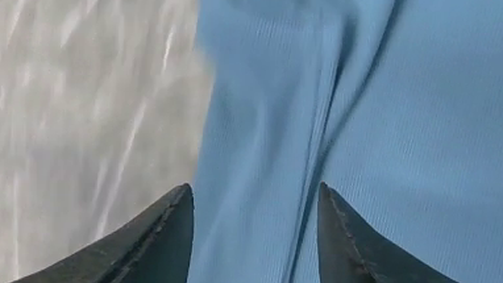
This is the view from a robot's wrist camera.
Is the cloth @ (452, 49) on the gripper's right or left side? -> Right
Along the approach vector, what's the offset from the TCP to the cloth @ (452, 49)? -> 0.095 m
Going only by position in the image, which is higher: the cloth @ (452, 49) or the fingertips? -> The cloth @ (452, 49)
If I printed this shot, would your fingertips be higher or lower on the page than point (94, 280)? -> Higher
